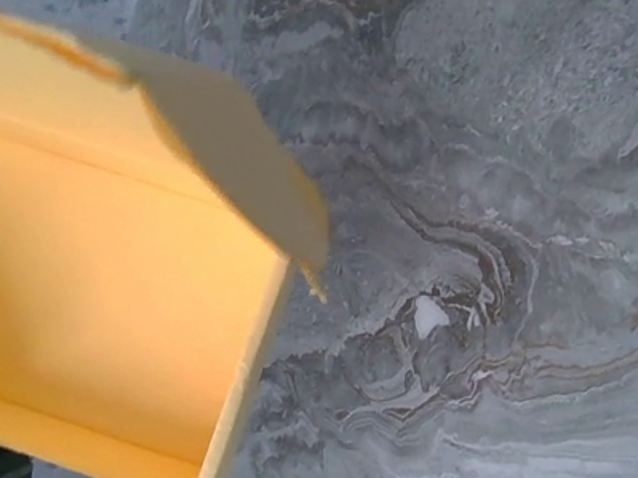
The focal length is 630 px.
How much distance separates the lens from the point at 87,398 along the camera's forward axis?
0.234 metres

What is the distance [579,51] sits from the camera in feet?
0.662

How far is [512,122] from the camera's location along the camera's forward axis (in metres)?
0.227

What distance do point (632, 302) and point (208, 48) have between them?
1.185 feet

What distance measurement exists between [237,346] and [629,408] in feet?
0.438

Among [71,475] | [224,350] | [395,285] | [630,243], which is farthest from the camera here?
[71,475]

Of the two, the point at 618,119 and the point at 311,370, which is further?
the point at 311,370

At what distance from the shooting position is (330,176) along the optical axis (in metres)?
0.332

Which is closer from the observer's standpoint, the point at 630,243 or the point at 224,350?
the point at 630,243

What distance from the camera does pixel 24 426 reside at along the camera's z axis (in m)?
0.228

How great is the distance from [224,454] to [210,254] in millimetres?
71

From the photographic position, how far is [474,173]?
244 millimetres

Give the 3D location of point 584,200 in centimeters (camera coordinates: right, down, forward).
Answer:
(8.8, -1.3, 20.1)

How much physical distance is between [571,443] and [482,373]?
46mm

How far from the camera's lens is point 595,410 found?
198 mm

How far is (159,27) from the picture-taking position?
55.0 cm

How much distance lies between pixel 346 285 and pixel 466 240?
3.57 inches

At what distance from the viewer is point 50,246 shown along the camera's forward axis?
0.791 ft

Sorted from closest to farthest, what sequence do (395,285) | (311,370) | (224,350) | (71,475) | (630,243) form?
(630,243) → (224,350) → (395,285) → (311,370) → (71,475)

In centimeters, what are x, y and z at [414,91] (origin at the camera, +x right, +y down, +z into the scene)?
(4.2, -6.3, 27.3)

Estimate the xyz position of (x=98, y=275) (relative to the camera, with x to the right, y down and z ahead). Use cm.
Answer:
(-8.1, 1.4, 23.7)

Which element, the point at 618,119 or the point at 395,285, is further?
the point at 395,285

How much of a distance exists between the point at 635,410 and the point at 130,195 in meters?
0.189
